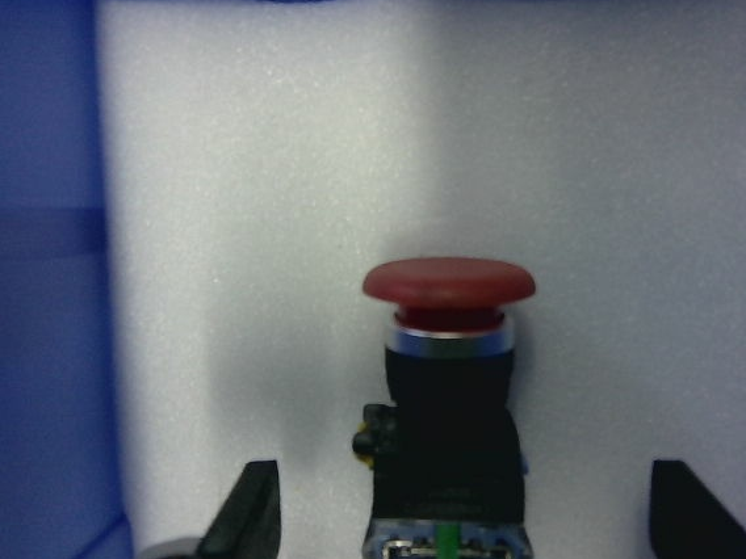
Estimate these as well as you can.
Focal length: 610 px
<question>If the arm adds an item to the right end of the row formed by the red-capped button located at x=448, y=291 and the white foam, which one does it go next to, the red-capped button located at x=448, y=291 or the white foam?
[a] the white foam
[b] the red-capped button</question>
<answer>[a] the white foam</answer>
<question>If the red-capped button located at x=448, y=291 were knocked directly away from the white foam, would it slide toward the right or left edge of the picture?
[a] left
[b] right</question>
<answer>[a] left</answer>
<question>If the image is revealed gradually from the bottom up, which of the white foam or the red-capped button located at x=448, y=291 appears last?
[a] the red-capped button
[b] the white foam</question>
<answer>[b] the white foam</answer>
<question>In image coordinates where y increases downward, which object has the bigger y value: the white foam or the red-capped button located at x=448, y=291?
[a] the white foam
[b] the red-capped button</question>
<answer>[b] the red-capped button</answer>
